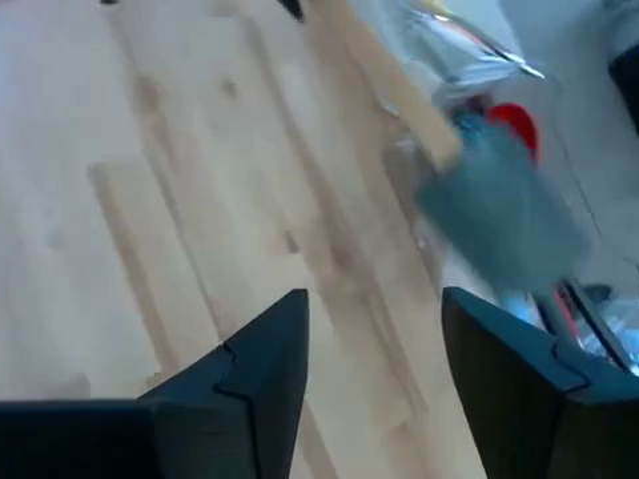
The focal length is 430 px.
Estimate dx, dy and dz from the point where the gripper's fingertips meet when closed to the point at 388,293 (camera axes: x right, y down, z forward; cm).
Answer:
(4.7, 3.2, 28.8)

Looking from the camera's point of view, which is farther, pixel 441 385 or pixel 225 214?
pixel 441 385

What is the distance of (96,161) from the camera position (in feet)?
1.046

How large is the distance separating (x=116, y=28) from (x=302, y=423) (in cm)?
34.3

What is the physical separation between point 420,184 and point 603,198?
6.838 ft

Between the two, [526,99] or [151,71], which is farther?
[526,99]

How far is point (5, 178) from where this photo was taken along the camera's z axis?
0.963 ft

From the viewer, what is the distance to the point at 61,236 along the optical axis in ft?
0.983

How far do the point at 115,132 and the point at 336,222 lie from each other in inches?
7.46

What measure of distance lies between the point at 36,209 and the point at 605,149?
8.383ft

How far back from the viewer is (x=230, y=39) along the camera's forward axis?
0.387 metres

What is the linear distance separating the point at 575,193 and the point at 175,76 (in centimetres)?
207.7

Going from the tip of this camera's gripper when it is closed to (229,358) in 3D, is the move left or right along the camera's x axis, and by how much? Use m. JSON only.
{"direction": "left", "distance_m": 0.031}

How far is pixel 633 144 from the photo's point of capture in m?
2.289

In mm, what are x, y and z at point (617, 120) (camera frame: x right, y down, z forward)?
(1645, -658, 2276)

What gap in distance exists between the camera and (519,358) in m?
0.069

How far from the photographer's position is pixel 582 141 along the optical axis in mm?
2098

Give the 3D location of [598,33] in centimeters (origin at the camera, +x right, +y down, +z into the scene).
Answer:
(163.0, -120.2, 240.5)

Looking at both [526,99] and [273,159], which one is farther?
[526,99]

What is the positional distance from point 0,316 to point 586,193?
7.543ft

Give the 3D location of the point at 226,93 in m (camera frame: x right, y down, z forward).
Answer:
(-0.079, -0.125, 0.374)

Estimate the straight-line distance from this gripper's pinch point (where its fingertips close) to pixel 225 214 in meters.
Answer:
0.260

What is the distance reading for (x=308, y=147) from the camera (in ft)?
1.299

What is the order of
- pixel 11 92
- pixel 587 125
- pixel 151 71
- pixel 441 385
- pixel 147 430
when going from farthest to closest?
pixel 587 125
pixel 441 385
pixel 151 71
pixel 11 92
pixel 147 430

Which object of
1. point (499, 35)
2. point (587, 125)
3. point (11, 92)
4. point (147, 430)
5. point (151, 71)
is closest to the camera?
point (147, 430)

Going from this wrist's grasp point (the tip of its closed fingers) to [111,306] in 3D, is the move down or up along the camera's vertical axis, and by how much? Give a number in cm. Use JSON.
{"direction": "down", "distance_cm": 2.8}

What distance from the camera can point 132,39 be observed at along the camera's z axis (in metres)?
0.351
